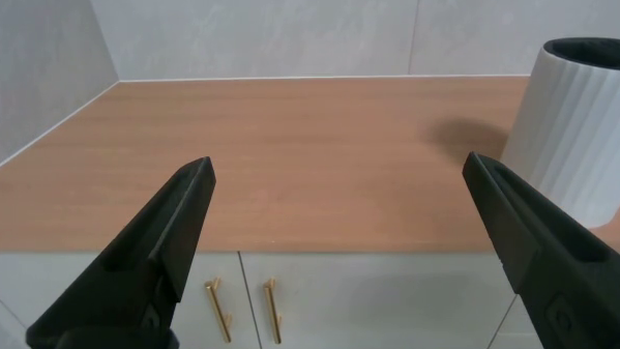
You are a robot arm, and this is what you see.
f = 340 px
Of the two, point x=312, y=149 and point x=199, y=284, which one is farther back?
point x=312, y=149
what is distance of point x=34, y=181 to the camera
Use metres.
0.542
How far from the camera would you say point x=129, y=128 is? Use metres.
0.685
